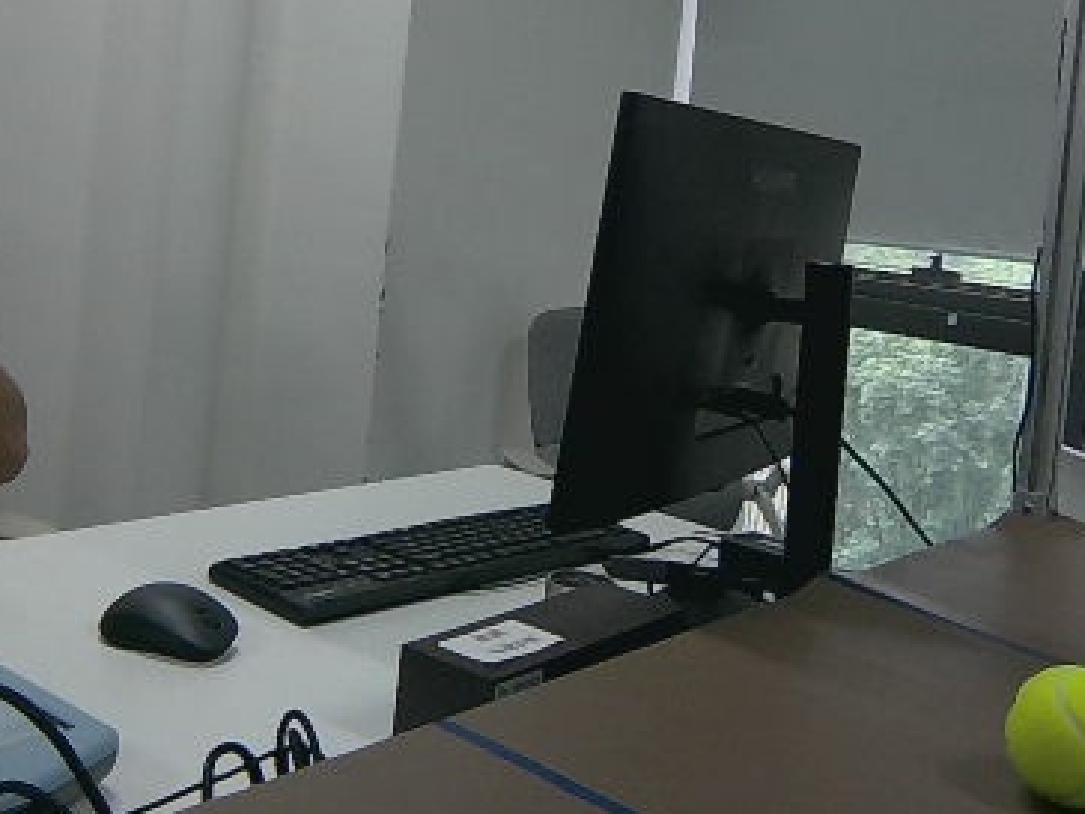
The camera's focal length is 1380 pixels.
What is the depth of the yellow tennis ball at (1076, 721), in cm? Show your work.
True span: about 6.7 cm
Endpoints: (1076, 666), (1076, 809)
Span in pixels = 809 - 666 = 143 px
Depth = focal length * true span / span in pixels = 1380 * 6.7 / 143 = 64.7 cm
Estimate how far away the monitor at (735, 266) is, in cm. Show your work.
True span: about 31.1 cm
Endpoints: (696, 494), (760, 124)
Span in pixels = sqrt((760 - 696)^2 + (494 - 124)^2) = 375 px
Depth = focal length * true span / span in pixels = 1380 * 31.1 / 375 = 114.4 cm
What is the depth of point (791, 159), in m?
1.227
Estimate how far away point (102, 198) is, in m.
2.625
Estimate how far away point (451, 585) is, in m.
1.243
